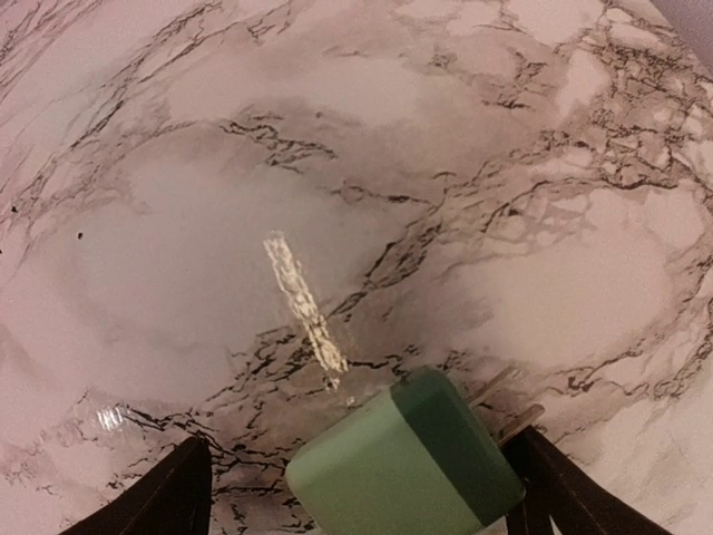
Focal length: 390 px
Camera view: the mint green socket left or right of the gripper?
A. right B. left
A.
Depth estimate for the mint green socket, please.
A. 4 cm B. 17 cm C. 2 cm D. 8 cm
D.
